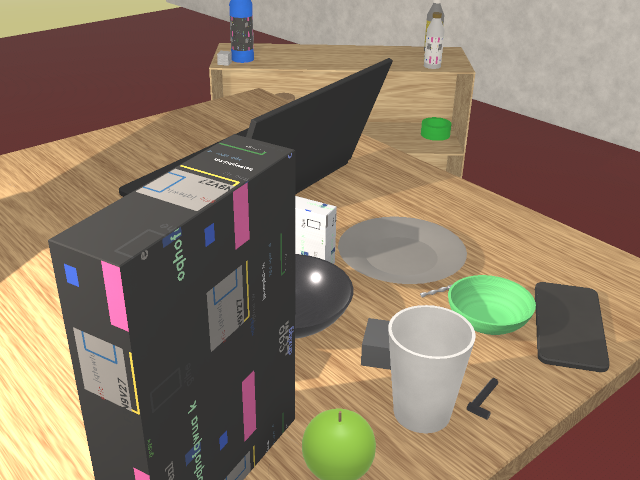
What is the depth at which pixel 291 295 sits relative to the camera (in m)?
0.642

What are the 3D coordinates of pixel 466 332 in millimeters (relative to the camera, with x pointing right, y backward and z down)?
(136, -695, 86)

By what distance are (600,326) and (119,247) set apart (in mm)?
596

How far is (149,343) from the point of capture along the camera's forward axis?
1.573 feet

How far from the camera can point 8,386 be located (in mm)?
756

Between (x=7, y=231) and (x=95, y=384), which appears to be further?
(x=7, y=231)

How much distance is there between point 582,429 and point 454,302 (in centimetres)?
124.0

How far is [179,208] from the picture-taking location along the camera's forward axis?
1.619ft

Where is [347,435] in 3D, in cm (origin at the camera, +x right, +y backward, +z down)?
(2.3, -63.0, 16.4)

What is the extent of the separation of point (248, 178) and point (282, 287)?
0.405ft

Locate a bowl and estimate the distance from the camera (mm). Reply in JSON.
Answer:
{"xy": [492, 303], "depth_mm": 884}

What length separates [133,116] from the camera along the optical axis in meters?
3.674

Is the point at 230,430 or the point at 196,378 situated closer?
the point at 196,378

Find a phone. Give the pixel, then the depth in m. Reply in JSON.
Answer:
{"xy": [570, 327], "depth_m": 0.843}

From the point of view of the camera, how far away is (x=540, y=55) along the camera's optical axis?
11.810 feet

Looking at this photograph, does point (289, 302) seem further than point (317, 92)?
No

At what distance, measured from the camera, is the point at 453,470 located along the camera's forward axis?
67.3 centimetres

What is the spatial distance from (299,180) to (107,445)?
0.627 metres

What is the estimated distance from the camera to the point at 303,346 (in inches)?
32.23
